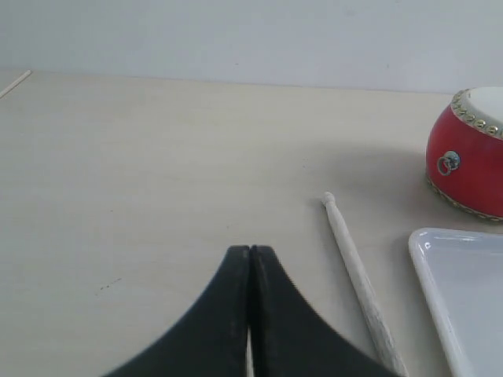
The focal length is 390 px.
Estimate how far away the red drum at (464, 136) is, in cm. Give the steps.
True span ≈ 13.0 cm
Endpoints: (464, 90), (464, 209)
Span in pixels = 209 − 90 = 119 px
Distance from the camera = focal length × true span / span in pixels = 390 × 13.0 / 119 = 42.6 cm
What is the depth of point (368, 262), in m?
0.358
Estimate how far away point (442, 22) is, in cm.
64.0
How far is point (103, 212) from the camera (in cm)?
39.5
